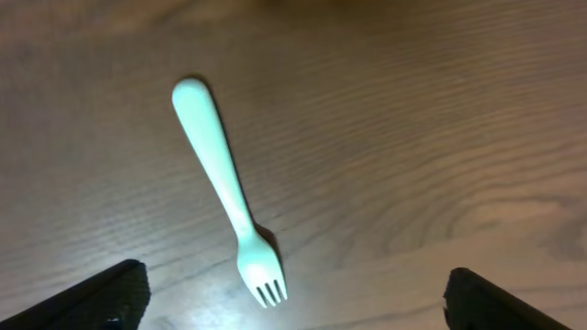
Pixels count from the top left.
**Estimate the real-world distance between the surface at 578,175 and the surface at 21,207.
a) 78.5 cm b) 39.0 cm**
b)

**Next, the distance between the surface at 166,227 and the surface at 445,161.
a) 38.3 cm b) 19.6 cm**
b)

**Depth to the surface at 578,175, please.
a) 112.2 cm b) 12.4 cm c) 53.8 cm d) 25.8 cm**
d)

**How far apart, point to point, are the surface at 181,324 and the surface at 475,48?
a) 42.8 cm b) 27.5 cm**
b)

